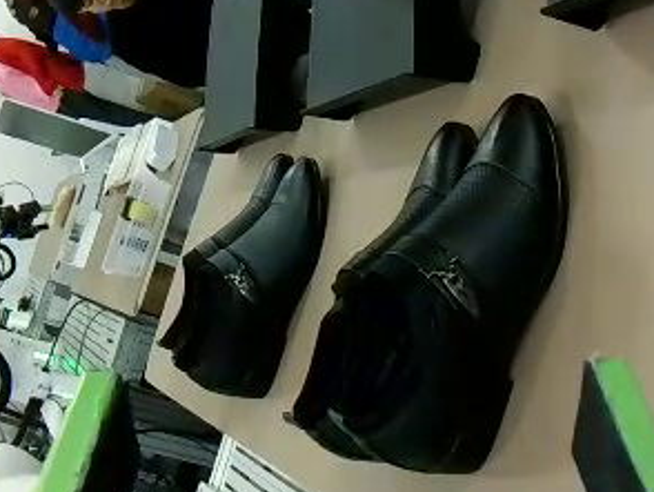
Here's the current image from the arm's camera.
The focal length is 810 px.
nearer the camera, the spot at (199, 257) or the spot at (559, 417) ... The spot at (559, 417).
straight-line distance the spot at (499, 230) to the spot at (23, 217) ... 2036 millimeters.
the spot at (23, 217) distance to camera ... 2278 millimeters.
point-to-point distance the spot at (27, 54)–the spot at (199, 257) ... 4243 millimeters.
the spot at (499, 230) range from camera ... 513 millimeters.
which nearer the spot at (27, 54) vs the spot at (568, 477) ... The spot at (568, 477).
the spot at (377, 250) z distance from camera ... 576 millimeters.
